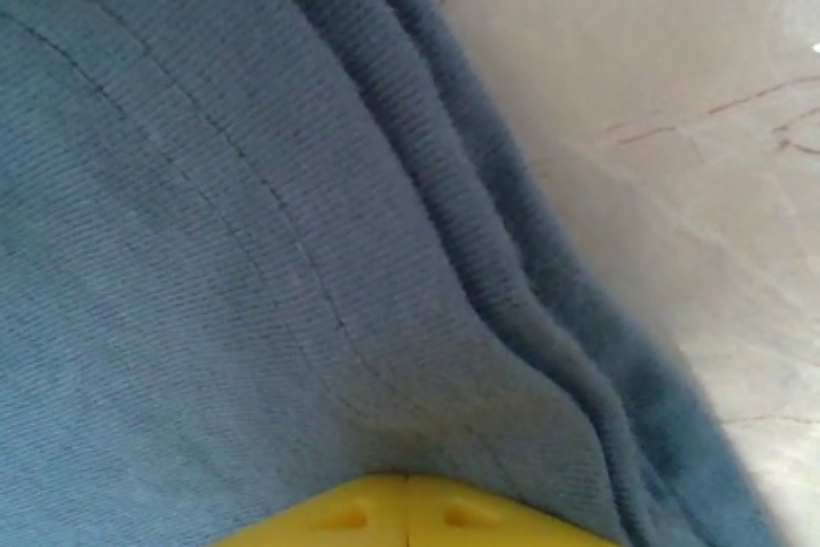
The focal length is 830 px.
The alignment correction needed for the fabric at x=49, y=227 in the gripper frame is 1.3in to the left and 1.5in up.
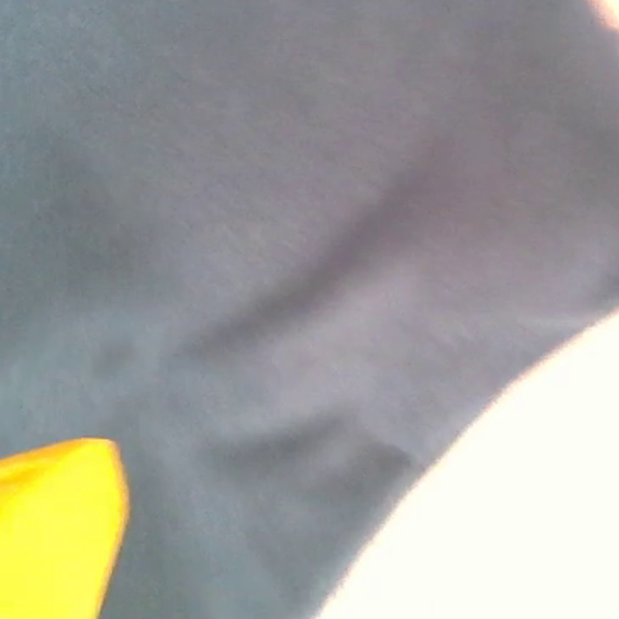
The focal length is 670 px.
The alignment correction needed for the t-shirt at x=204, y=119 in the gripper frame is 1.6in to the left and 1.2in up.
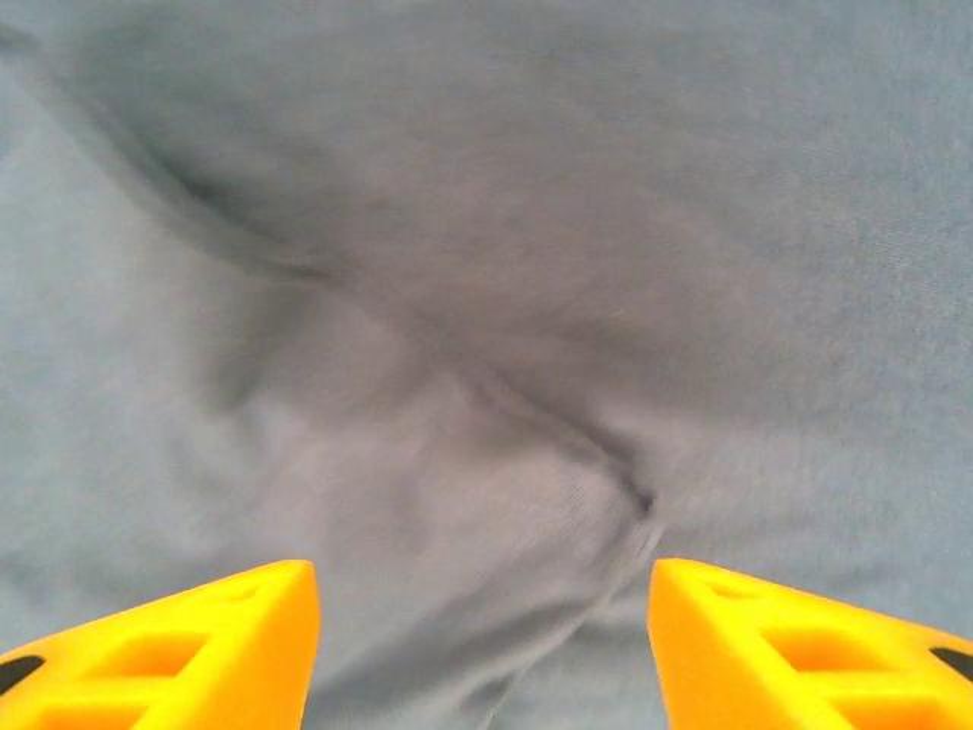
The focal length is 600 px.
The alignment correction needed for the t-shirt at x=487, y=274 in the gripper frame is 0.1in to the right and 1.4in up.
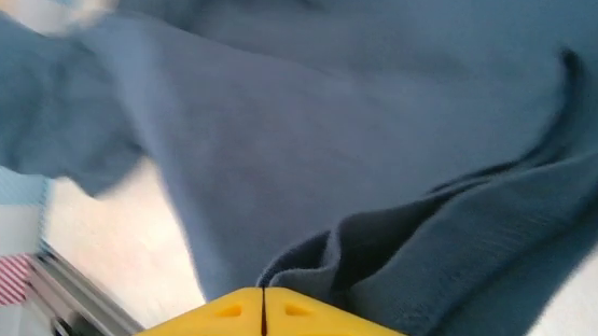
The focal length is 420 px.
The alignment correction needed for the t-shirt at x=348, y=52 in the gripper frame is 2.4in to the right and 0.2in up.
